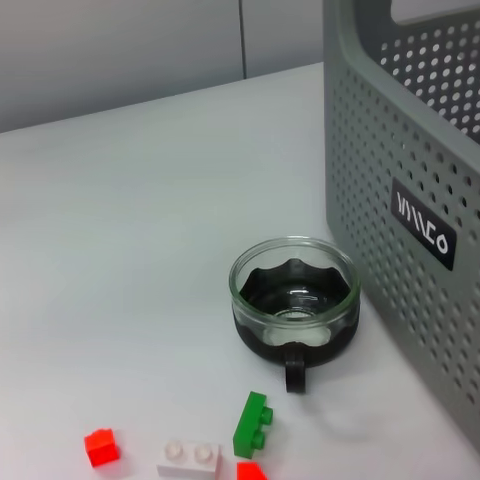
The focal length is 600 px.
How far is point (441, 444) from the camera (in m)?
0.31
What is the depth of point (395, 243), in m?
0.32
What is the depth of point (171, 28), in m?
0.67
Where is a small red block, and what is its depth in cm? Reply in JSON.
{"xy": [102, 450], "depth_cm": 32.1}
